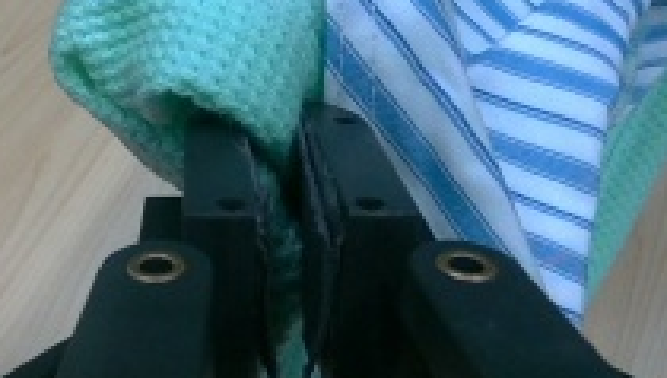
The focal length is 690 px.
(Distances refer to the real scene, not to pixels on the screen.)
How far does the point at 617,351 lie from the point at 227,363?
8.18 inches

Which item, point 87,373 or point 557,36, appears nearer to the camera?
point 87,373

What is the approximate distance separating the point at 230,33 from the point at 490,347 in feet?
0.196

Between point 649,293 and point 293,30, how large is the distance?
21.1 cm

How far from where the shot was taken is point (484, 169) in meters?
0.113

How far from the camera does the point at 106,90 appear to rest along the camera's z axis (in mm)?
110

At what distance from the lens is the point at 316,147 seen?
0.097m

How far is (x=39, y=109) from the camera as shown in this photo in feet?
1.025

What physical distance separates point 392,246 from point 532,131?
5.6cm

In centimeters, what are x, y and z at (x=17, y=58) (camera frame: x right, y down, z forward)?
(-16.1, -6.7, 33.0)

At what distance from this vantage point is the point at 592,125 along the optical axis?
12.6 centimetres

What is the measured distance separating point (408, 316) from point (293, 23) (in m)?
0.053

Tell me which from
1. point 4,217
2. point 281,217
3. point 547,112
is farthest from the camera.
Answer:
point 4,217

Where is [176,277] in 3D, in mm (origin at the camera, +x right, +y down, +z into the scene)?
(-16, 9, 71)

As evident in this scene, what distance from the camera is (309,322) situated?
0.091m

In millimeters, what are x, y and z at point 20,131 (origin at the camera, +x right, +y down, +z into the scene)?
(-147, -27, 305)

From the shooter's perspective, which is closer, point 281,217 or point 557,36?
point 281,217

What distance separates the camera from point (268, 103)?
0.334 feet

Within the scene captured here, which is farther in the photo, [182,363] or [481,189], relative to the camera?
[481,189]

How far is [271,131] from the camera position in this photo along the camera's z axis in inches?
4.04

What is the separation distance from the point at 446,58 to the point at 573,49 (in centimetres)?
3.4

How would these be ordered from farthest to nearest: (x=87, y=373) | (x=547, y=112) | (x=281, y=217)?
(x=547, y=112) → (x=281, y=217) → (x=87, y=373)

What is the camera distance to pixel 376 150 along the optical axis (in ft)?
0.313
